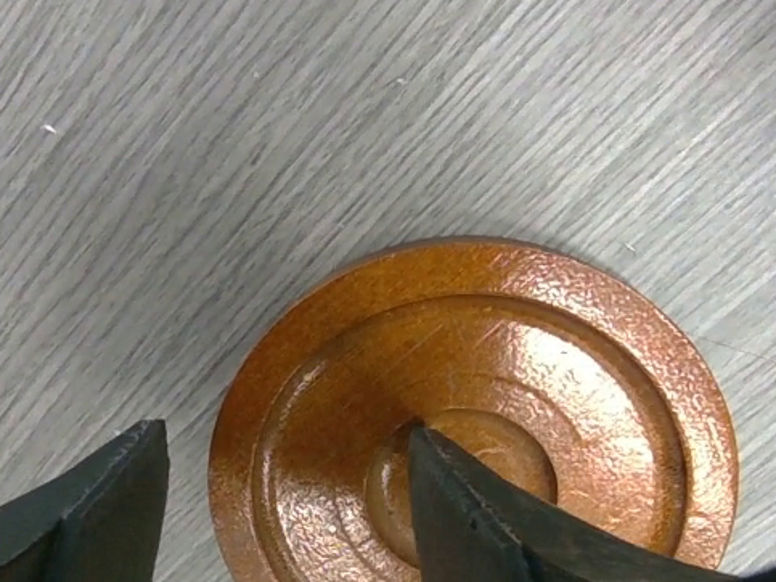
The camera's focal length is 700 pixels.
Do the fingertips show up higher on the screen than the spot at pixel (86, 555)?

Yes.

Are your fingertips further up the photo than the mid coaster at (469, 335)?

No.

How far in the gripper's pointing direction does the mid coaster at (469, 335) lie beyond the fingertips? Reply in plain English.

Moving straight along its axis, the tool tip reaches the level of the mid coaster after 9mm.

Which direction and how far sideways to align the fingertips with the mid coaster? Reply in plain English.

Compared with the fingertips, the mid coaster sits off to the side by 37mm right.

